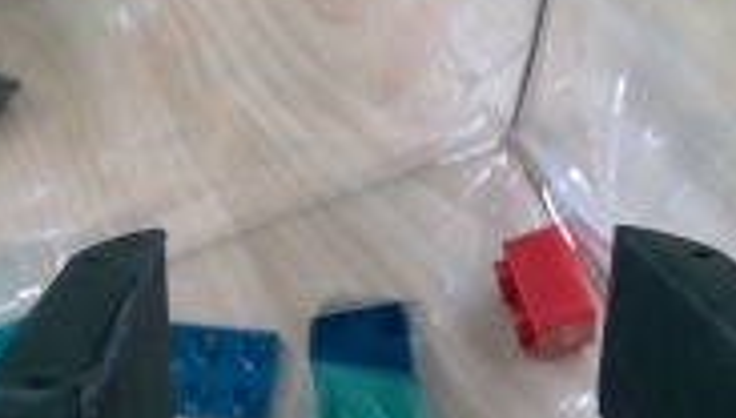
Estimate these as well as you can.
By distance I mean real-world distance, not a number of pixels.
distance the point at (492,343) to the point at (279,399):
0.07 m
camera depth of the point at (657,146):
0.33 m
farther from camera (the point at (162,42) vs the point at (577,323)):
The point at (162,42)
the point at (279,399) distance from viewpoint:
0.29 m
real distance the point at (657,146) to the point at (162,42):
0.20 m
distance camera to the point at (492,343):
0.29 m
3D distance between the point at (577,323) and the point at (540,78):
0.11 m
